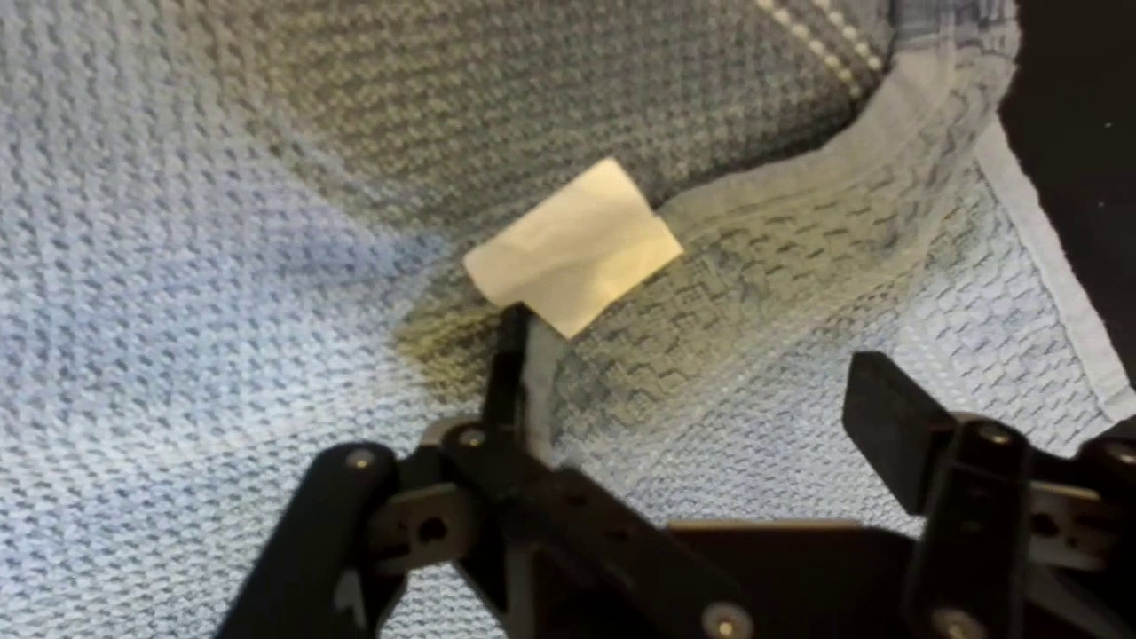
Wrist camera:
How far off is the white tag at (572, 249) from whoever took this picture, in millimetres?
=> Roughly 145 millimetres.
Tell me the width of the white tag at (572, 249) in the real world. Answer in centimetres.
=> Roughly 4.0 centimetres.
